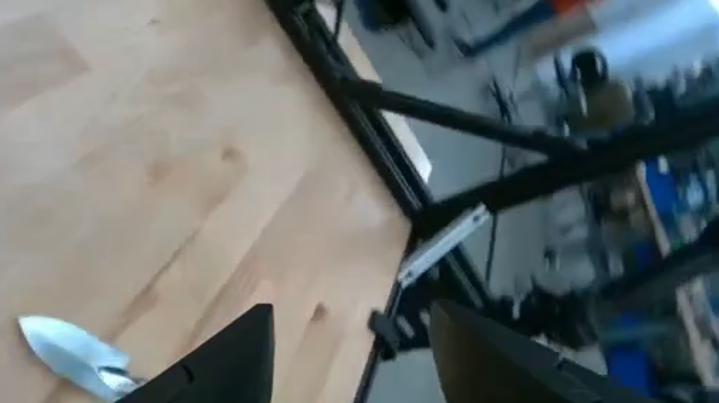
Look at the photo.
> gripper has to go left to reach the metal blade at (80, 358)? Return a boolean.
True
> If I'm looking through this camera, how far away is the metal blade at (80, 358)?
About 27.0 centimetres from the camera.
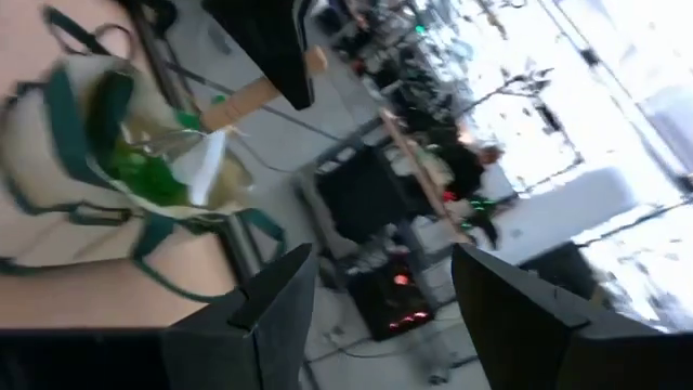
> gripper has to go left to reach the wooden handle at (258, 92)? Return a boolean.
True
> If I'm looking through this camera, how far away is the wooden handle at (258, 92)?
About 22.8 centimetres from the camera.
